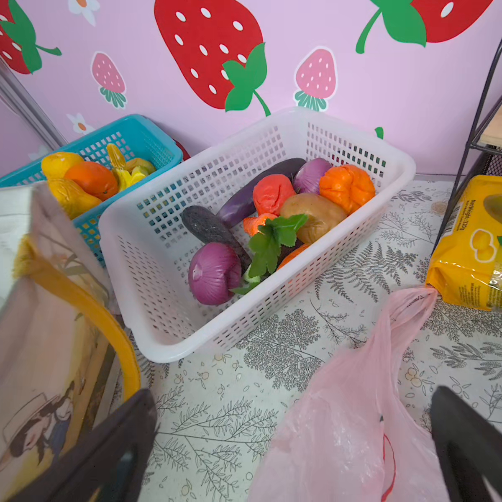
how far forward must the claw go to be level with the white basket at column 148, row 246
=> Approx. 31.8 cm.
Along the approach axis only, how far from the fingertips to the onion at column 215, row 267?
=> Approx. 23.3 cm.
Which way should the end effector shift to line up with the white basket at column 148, row 246, left or right?
=> Left.
Looking at the image, how far left or right of the fingertips is the onion at column 215, row 267?
=> 9.0 cm left.
